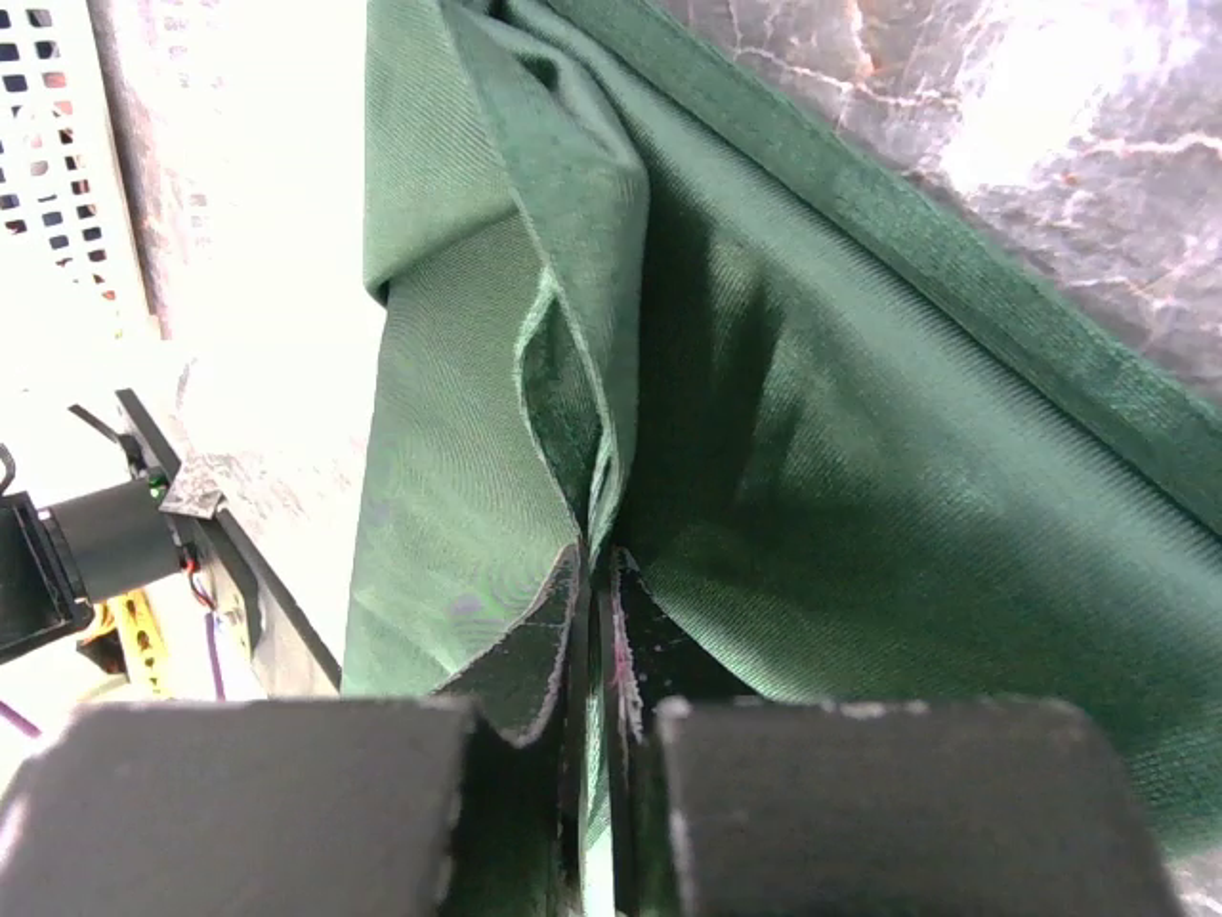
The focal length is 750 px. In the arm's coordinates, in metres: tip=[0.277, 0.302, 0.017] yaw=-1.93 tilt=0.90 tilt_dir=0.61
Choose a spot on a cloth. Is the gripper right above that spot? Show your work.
Cloth: at (690, 339)
Where the gripper would land: (598, 564)
Error right in the picture ≈ 0.021 m
Error up in the picture ≈ 0.050 m
Picture right, in the arm's axes = (cos(yaw), sin(yaw)) = (cos(-1.93), sin(-1.93)) = (-0.352, -0.936)
Picture up, in the arm's axes = (-sin(yaw), cos(yaw)) = (0.936, -0.352)
Move = error right * picture right + error up * picture up = 0.021 * (-0.352, -0.936) + 0.050 * (0.936, -0.352) = (0.039, -0.037) m
Target = tip + move = (0.277, 0.302) + (0.039, -0.037) = (0.316, 0.265) m
Length of the move = sqrt(0.039^2 + (-0.037)^2) = 0.054 m
Lined up (within 0.02 m)? 0.054 >= 0.02, so no
